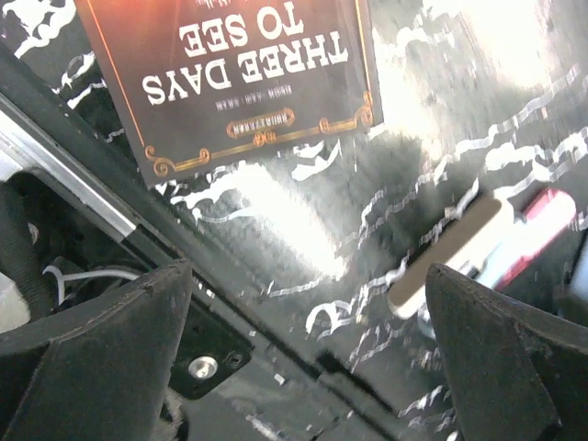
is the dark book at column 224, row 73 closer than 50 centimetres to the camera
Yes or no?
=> Yes
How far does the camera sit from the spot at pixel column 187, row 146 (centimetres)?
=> 23.0
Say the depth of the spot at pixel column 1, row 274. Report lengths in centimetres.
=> 26.6
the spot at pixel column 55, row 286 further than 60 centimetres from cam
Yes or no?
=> No
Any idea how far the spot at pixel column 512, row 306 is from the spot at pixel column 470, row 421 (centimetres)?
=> 3.6
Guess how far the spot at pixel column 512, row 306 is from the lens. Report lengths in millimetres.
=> 96
